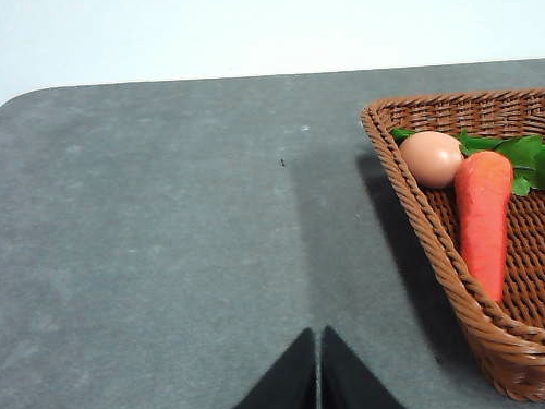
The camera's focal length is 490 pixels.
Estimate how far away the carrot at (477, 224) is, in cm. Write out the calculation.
Actual size ≈ 2.9 cm
Endpoints: (460, 223), (506, 227)
Apparent size = √((506 − 460)² + (227 − 223)²) = 46 px
Depth = focal length × actual size / apparent size = 490 × 2.9 / 46 = 30.9 cm
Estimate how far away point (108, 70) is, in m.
0.682
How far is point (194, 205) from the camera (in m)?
0.414
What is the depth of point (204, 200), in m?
0.423
